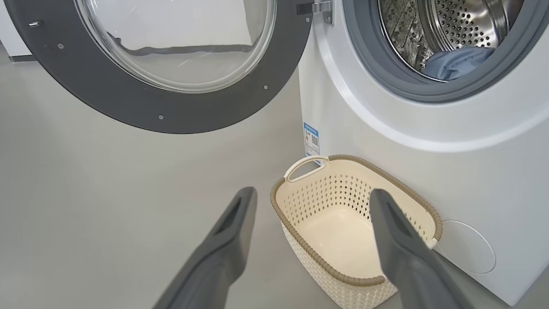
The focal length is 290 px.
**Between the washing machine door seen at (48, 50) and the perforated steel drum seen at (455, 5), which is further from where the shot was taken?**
the perforated steel drum

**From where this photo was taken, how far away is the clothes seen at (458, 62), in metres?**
0.442 m

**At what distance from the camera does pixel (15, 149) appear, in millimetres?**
1021 mm

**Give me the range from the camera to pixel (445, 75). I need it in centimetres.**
45.2 cm

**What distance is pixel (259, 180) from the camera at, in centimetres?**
75.4 cm

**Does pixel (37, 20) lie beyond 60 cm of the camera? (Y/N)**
N

